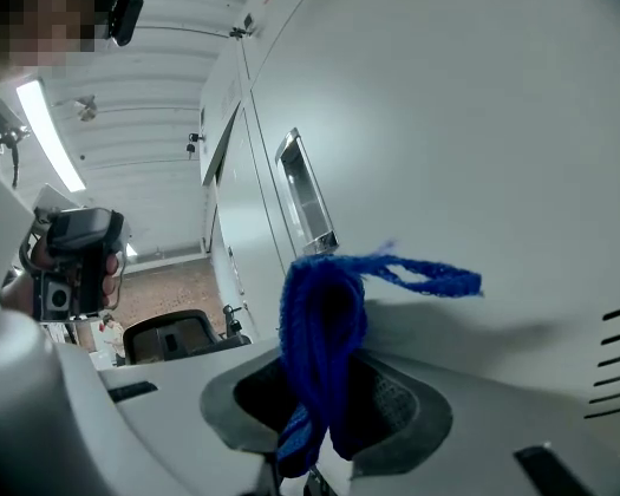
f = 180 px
Which is nearest the camera out of the surface at (177, 332) and the surface at (411, 95)?
The surface at (411, 95)
Could you estimate how far the surface at (458, 197) is from the camera?
Roughly 5.6 cm
Say which is more distant from the camera: the surface at (446, 357) or the surface at (223, 228).
The surface at (223, 228)
How far does the camera sit from the surface at (213, 216)?
Roughly 308.4 cm
Next, the distance between the surface at (412, 204) and the surface at (177, 332).
Roughly 61.6 cm
The surface at (412, 204) is how far from the camera?
Roughly 7.3 cm
